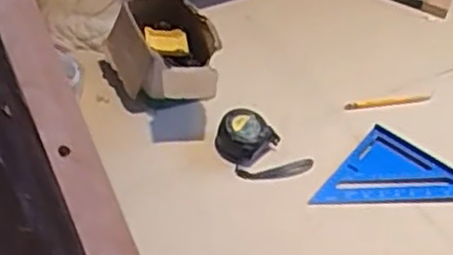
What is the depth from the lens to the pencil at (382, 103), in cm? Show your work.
Opposite edges: (344, 107), (431, 97)
Physical span across the view ≈ 14.0 cm
Span in pixels = √((431 − 344)² + (107 − 97)²) = 88 px
Focal length ≈ 710 px
Distance = focal length × physical span / span in pixels = 710 × 14.0 / 88 = 113.0 cm
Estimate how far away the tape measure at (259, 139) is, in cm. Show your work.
Opposite edges: (225, 113), (298, 175)
Physical span across the view ≈ 13.8 cm
Span in pixels = √((298 − 225)² + (175 − 113)²) = 96 px
Distance = focal length × physical span / span in pixels = 710 × 13.8 / 96 = 102.1 cm
